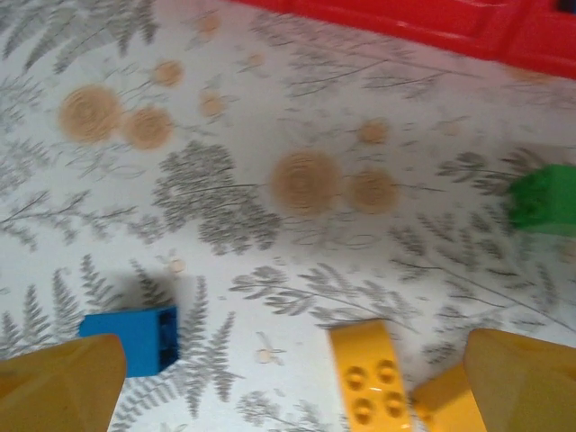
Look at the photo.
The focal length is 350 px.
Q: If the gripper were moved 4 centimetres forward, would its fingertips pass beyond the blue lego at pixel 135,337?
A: nope
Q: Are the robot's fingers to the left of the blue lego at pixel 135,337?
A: nope
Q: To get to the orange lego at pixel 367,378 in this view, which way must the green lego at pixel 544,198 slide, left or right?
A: left
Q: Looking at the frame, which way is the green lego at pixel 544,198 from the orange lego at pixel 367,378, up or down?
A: up
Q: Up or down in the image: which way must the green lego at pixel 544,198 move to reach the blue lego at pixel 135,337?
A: down
